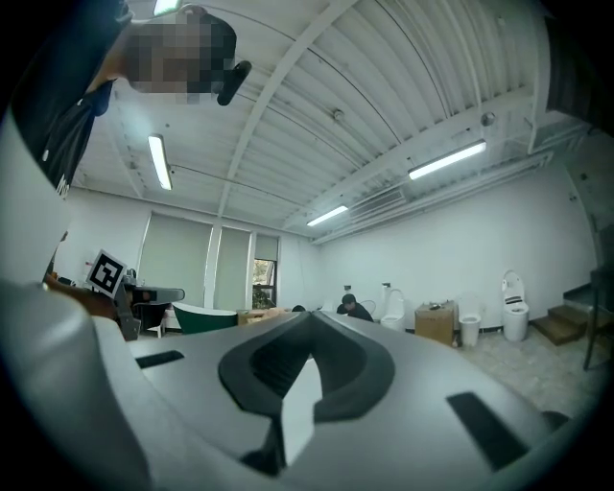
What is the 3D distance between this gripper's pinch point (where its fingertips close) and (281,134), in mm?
2019

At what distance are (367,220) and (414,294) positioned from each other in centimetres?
189.1

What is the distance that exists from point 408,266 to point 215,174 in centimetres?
406.0

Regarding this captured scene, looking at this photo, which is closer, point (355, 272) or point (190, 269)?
point (190, 269)

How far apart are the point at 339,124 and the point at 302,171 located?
0.95 m

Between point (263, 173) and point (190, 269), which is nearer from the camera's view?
point (263, 173)

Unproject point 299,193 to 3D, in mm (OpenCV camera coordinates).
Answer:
(-208, -986, 2791)

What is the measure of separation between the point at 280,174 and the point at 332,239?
274.5cm

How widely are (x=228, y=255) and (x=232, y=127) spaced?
111.28 inches

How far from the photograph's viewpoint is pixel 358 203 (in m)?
2.67

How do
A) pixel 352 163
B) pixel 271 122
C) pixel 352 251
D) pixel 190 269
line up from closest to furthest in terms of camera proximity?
1. pixel 271 122
2. pixel 352 163
3. pixel 190 269
4. pixel 352 251

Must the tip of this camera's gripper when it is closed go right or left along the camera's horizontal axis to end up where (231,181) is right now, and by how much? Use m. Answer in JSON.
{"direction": "left", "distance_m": 1.229}

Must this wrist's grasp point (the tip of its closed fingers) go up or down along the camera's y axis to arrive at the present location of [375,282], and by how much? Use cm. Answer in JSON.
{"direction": "down", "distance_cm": 88.7}

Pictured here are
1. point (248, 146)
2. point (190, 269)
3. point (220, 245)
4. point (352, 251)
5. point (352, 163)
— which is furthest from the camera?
point (352, 251)

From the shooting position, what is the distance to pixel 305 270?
4371 millimetres

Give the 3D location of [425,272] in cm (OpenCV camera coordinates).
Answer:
(224.5, 59.0, 235.9)

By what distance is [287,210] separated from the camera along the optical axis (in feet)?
11.30

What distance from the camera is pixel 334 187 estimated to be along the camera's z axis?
251.1cm

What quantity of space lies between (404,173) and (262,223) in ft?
10.99

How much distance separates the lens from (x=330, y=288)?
4.25 meters

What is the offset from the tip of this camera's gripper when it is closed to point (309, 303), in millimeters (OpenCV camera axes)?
(-19, 1761, 4009)

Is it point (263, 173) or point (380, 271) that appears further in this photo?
point (380, 271)

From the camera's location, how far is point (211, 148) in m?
1.58

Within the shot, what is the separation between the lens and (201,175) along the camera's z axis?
6.734 feet

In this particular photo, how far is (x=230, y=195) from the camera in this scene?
2707 mm

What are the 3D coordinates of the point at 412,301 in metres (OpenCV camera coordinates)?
(2.054, 1.193, 2.455)

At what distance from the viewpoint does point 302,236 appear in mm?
4665
